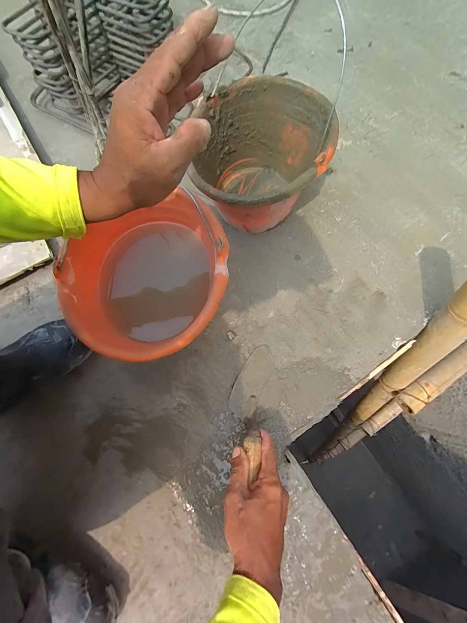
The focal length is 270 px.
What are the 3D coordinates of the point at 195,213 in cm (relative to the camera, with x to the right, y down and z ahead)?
(-5.7, -14.5, 40.2)

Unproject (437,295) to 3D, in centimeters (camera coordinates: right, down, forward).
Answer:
(37.8, -2.9, 50.4)

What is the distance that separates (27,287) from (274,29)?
0.875 metres

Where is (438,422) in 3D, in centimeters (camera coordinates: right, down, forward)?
(152.2, 82.9, 201.9)

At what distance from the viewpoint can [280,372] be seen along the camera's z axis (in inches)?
18.37

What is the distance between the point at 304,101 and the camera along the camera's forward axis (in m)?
0.461

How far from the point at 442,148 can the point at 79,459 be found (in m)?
0.960

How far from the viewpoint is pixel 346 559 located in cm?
39.1

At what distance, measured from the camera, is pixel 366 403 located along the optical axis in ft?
2.911

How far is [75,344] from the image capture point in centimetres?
46.1

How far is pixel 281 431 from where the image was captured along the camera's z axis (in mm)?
440

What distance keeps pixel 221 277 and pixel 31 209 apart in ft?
0.658

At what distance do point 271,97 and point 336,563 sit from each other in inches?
29.37

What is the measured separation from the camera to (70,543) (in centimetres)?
40.2

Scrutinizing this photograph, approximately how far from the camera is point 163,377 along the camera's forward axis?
1.559 ft

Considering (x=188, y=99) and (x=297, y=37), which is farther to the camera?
(x=297, y=37)

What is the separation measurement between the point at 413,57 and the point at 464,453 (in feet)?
7.905

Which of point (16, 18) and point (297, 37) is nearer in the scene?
point (16, 18)

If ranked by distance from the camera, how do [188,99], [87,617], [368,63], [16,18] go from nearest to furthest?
[188,99]
[87,617]
[16,18]
[368,63]

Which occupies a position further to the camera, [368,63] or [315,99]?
[368,63]

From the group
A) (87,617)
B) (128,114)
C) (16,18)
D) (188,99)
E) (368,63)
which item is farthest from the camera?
(368,63)

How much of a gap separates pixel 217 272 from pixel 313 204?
0.340 meters

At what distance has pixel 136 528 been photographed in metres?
0.412
